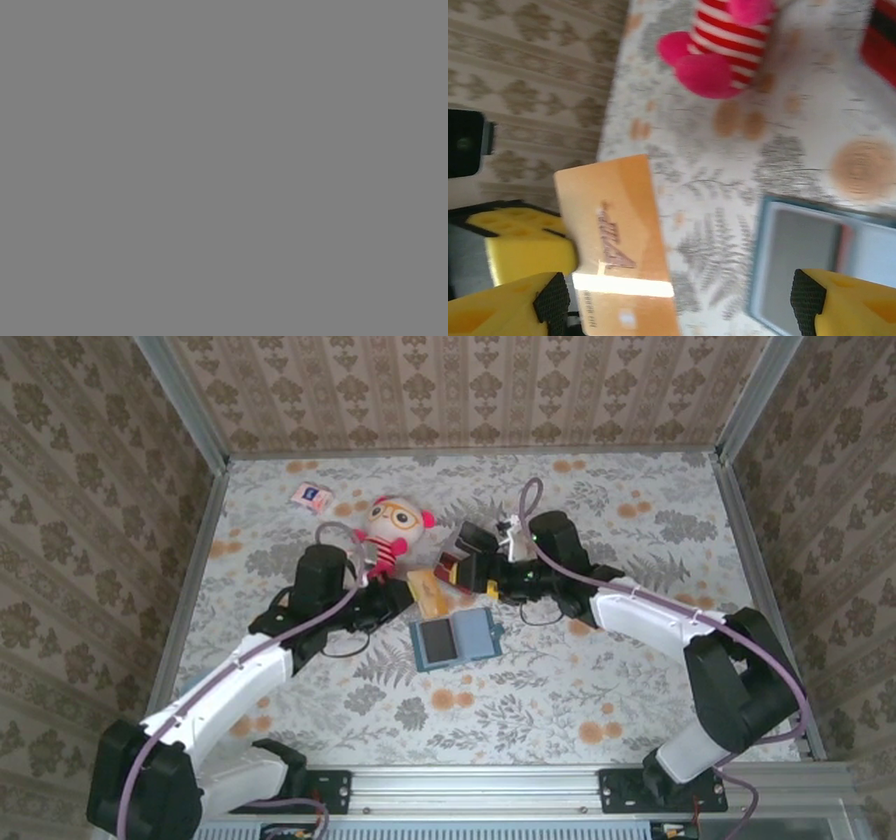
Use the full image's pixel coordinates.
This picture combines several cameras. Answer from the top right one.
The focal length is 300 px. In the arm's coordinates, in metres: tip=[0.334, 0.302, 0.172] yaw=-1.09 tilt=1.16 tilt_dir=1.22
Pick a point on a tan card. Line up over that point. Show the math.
Tan card: pixel (616, 247)
Spot straight below the gripper: (893, 270)
Offset right in the image ≈ -0.054 m
Offset up in the image ≈ 0.013 m
Image right, in the arm's axes = (cos(yaw), sin(yaw)) = (cos(-1.09), sin(-1.09)) = (0.462, -0.887)
Image up, in the arm's axes = (-sin(yaw), cos(yaw)) = (0.887, 0.462)
Move = offset right × image right + offset up × image up = -0.054 × (0.462, -0.887) + 0.013 × (0.887, 0.462) = (-0.013, 0.054) m
Goal = tip + move = (0.334, 0.302) + (-0.013, 0.054) = (0.321, 0.356) m
Distance to move = √((-0.013)² + 0.054²) = 0.056 m
Already lined up (within 0.02 m)? 0.056 ≥ 0.02, so no
